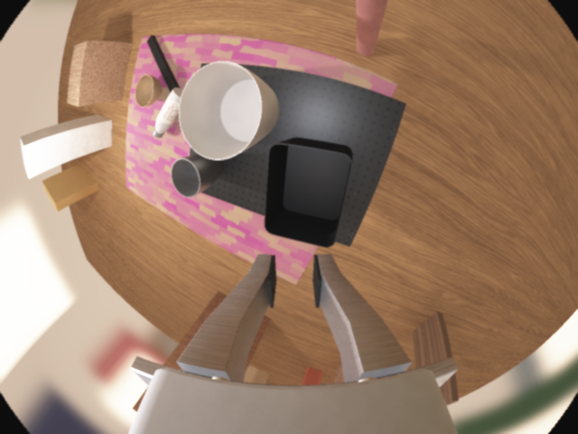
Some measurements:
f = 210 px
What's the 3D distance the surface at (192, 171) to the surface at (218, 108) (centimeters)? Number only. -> 15.3
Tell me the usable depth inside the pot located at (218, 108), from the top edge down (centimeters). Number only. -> 11.2
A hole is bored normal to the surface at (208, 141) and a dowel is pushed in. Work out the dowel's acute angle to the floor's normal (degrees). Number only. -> 83
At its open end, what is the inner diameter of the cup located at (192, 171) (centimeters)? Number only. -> 7.9
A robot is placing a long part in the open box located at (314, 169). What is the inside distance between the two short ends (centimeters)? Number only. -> 15.8
